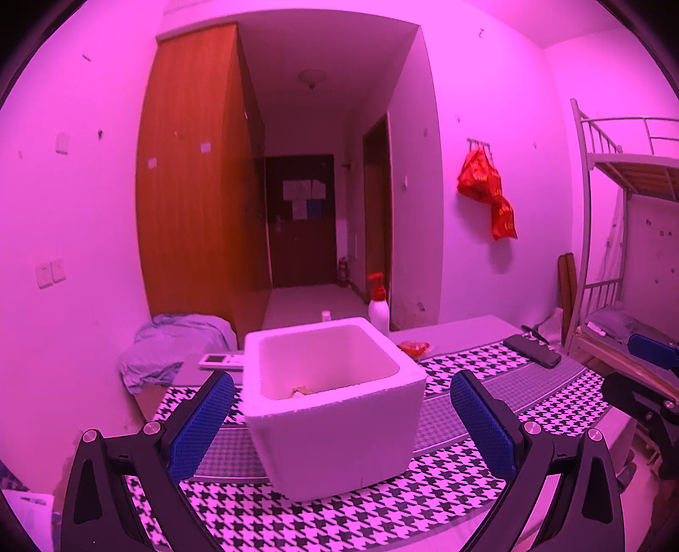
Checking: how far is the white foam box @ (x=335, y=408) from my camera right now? Roughly 21.0 cm from the viewpoint.
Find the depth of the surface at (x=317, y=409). Maybe 20.5 cm.
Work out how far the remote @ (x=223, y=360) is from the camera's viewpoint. About 55.1 cm from the camera.
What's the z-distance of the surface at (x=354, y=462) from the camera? The surface at (x=354, y=462) sits about 23.9 cm away.
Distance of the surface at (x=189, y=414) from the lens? Around 7.5 cm.
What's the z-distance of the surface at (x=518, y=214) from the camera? Roughly 152.4 cm from the viewpoint.
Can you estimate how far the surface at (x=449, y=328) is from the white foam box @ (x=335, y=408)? Around 58.7 cm.
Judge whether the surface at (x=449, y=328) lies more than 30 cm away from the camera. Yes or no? yes
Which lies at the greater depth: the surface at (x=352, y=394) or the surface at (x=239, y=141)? The surface at (x=239, y=141) sits farther back.
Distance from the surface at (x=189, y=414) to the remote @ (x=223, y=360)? Straight line: 53.6 cm.
